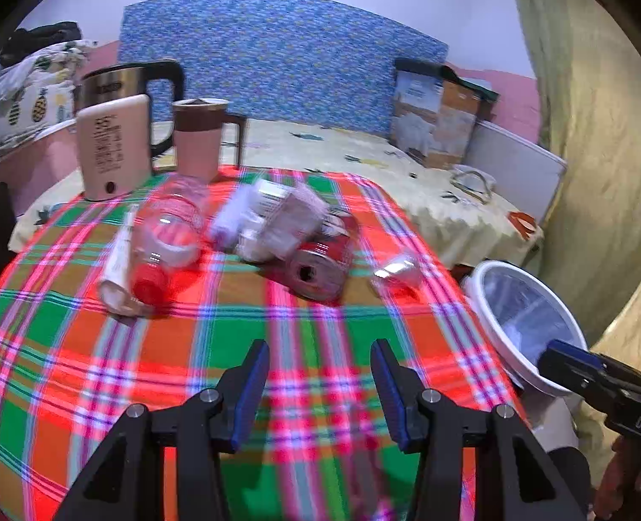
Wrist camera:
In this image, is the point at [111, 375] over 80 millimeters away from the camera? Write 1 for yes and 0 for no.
1

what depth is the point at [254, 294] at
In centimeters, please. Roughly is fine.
Its depth is about 21 centimeters.

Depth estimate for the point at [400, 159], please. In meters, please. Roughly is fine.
About 1.19 meters from the camera.

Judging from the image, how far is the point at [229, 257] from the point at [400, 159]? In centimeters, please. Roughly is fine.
Somewhere around 118 centimeters.

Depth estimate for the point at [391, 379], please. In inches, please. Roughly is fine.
Somewhere near 3 inches.

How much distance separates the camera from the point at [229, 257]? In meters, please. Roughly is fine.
The depth is 0.24 meters.

